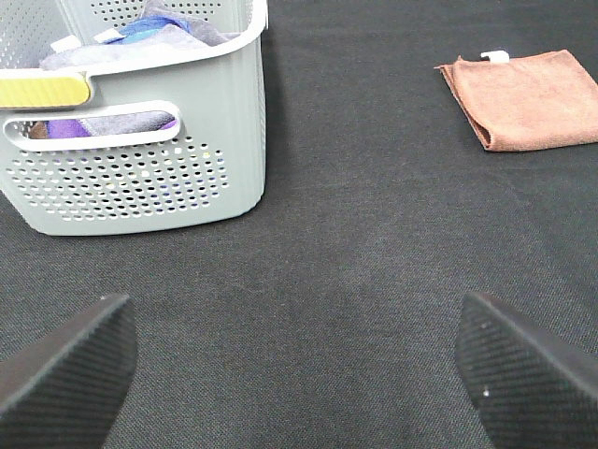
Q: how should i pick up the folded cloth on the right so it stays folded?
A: pinch all the layers together gently
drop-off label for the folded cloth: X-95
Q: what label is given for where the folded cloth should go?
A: the folded cloth should go to X-95.
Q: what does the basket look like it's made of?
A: plastic, by the look of it
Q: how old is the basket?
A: can't tell from a photo
Q: Are the camera and pixel [160, 377] less than 40 cm apart?
A: Yep
Q: Depth difference? pixel [246, 76] vs. pixel [17, 378]. Tell me briefly.
A: by 23.4 cm
Q: Quick one: depth of the towel at [529, 97]? Tell me briefly.
A: 49.6 cm from the camera.
